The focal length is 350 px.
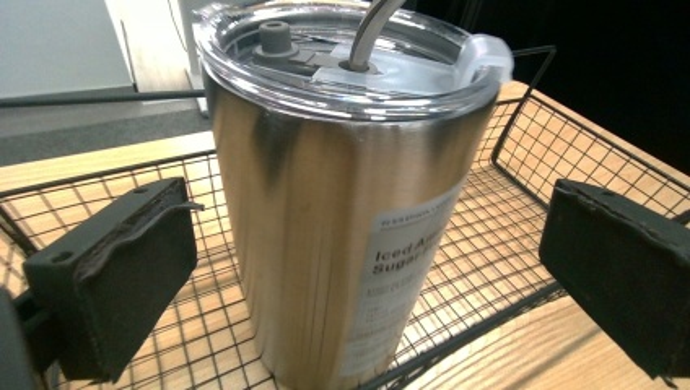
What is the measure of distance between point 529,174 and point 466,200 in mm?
92

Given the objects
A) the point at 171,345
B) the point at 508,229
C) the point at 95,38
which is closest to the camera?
the point at 171,345

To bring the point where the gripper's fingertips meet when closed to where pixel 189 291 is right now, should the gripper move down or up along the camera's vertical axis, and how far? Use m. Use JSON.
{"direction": "down", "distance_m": 0.059}

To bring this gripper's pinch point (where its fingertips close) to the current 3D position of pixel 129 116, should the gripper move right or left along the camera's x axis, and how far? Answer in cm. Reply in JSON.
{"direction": "left", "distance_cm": 88.5}

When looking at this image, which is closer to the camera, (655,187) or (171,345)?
(171,345)

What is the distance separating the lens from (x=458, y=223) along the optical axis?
0.294 metres

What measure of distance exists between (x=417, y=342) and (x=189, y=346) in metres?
0.133

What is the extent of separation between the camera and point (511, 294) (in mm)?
247

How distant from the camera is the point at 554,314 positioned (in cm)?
23.7

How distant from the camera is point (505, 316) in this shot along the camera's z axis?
5.47 inches

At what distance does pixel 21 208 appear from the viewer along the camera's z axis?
0.884ft

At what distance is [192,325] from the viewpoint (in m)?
0.207

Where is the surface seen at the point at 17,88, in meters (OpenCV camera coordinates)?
(-1.217, -0.397, 1.302)

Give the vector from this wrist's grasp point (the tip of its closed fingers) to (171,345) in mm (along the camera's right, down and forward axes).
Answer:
(-108, 83, 87)

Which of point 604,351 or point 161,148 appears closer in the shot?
point 604,351

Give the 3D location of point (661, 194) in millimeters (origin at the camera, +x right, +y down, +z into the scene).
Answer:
(320, -1, 355)

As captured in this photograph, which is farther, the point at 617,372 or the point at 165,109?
the point at 165,109

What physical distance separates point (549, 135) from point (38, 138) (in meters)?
1.598

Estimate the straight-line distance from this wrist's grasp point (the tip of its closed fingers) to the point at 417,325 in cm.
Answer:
14.2

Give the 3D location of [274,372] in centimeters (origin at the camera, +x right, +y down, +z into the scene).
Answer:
(-3.8, 9.4, 18.6)

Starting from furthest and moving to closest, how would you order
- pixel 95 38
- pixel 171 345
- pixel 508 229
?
pixel 95 38 > pixel 508 229 > pixel 171 345

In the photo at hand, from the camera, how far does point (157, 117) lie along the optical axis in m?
1.436

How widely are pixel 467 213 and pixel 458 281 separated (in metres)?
0.075

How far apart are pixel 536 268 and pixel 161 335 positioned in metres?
0.260

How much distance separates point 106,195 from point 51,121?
4.700 ft

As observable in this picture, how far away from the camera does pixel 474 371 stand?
20.4 cm

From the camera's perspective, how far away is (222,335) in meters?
0.205
